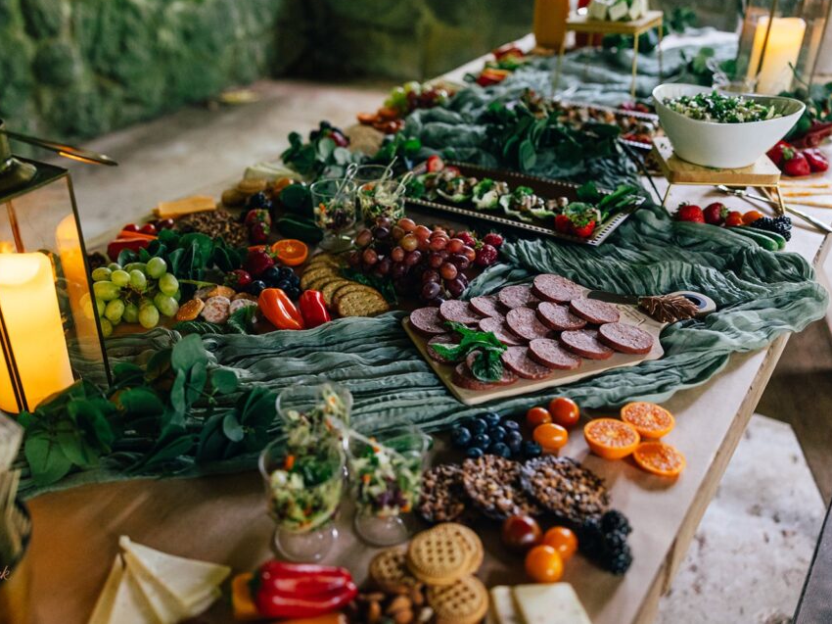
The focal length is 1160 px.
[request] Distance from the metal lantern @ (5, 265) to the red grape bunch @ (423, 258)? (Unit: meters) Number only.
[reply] 0.50
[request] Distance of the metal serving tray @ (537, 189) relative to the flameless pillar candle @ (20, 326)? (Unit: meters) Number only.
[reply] 0.78
